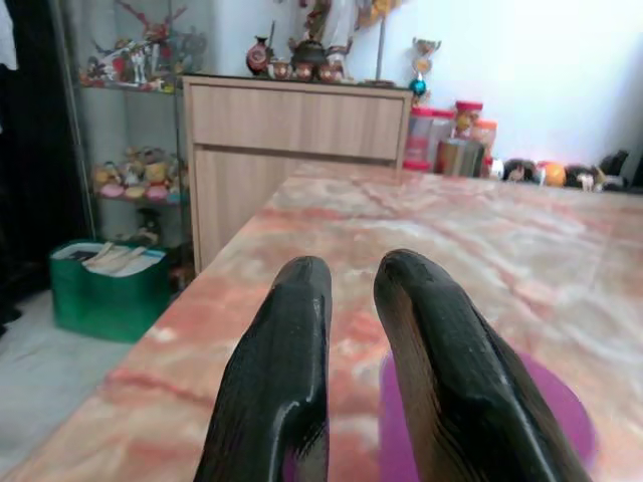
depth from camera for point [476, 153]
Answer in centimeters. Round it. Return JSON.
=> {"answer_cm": 125}
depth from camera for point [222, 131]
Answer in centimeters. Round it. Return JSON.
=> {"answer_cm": 108}
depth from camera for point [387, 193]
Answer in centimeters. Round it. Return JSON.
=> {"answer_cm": 73}
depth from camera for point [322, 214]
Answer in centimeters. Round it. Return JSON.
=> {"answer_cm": 60}
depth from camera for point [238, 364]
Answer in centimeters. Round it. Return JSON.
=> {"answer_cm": 6}
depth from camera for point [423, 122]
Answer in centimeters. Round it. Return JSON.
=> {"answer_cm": 124}
